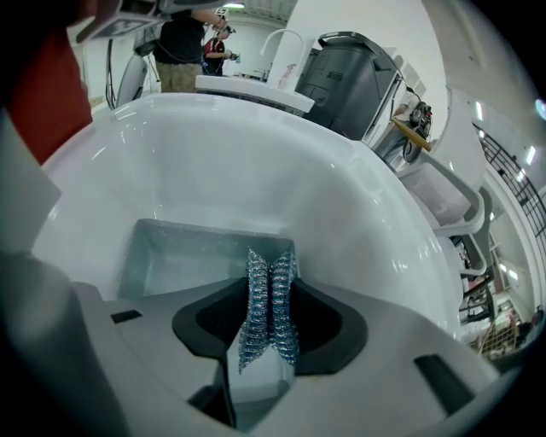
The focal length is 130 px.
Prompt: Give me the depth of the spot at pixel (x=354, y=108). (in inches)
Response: 23.0 inches.

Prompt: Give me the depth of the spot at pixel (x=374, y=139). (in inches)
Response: 29.8 inches.

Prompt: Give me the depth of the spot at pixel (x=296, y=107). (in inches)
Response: 16.6 inches.

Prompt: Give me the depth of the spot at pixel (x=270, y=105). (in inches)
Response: 17.0 inches.

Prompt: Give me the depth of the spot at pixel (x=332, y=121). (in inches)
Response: 26.2 inches.

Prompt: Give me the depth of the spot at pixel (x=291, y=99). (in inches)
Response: 15.6 inches.

